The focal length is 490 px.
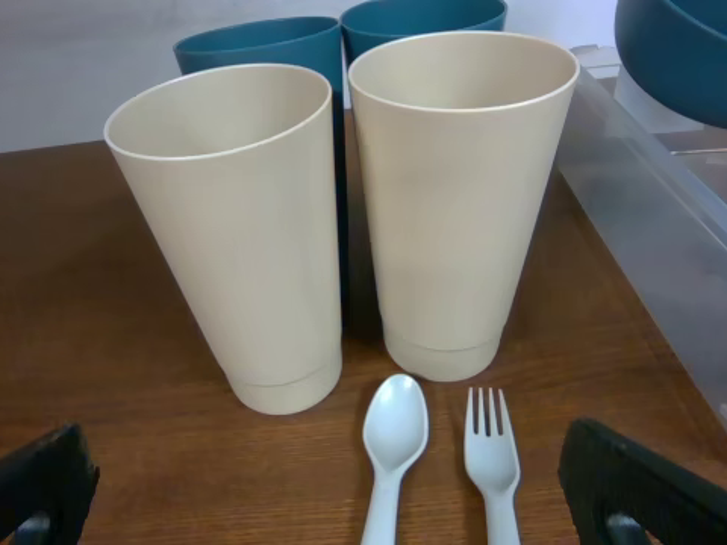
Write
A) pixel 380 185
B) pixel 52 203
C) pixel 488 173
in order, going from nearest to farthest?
pixel 488 173, pixel 380 185, pixel 52 203

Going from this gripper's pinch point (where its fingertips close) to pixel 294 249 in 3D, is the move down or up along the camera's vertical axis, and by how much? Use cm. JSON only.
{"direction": "up", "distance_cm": 4.3}

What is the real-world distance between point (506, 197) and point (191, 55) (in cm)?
16.6

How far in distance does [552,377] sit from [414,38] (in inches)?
7.72

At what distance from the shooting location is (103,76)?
548mm

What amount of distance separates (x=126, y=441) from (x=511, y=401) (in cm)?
21.5

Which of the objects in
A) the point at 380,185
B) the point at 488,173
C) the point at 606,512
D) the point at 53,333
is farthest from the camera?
the point at 53,333

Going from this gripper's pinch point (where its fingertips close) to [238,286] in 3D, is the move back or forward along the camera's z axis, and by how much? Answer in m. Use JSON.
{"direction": "forward", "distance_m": 0.106}

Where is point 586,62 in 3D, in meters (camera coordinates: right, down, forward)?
(0.179, -0.169, 0.404)

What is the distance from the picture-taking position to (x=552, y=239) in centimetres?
38.1

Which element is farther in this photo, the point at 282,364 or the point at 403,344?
the point at 403,344

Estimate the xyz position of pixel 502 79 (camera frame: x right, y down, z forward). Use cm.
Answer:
(6.5, -9.1, 23.5)

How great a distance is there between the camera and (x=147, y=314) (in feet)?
1.13

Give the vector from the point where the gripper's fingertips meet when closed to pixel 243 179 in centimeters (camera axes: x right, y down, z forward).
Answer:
(-3.4, -6.6, 7.2)

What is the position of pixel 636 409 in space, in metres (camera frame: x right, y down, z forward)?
(0.144, 0.072, 0.267)

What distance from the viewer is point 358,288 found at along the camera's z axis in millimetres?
353

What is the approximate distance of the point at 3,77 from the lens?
53.9cm

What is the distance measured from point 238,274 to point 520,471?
166 mm

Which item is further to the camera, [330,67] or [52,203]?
[52,203]

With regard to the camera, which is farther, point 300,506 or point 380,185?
point 300,506

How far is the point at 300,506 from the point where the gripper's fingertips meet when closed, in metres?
0.16

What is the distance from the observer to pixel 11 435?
27.4 centimetres

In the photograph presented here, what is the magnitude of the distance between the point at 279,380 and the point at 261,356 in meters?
0.02

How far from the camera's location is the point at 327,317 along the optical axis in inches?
9.63

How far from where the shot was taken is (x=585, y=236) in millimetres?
381

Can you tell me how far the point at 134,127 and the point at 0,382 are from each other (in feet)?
0.73

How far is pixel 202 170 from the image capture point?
0.16m
